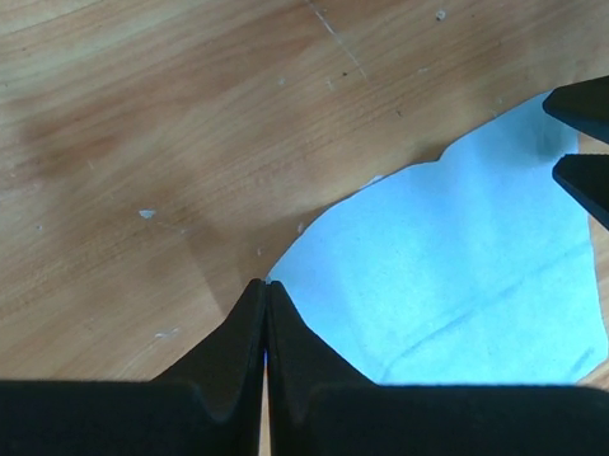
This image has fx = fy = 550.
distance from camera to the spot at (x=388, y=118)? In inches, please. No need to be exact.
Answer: Maybe 7 in.
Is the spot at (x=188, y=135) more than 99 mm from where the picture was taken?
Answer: Yes.
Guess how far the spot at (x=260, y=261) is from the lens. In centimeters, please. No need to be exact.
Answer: Roughly 17 cm from the viewpoint.
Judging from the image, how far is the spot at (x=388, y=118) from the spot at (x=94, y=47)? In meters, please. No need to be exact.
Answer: That's roughly 0.09 m.
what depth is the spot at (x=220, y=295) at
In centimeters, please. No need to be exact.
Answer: Estimated at 17 cm.
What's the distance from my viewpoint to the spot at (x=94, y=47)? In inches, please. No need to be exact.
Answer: 5 in or so.
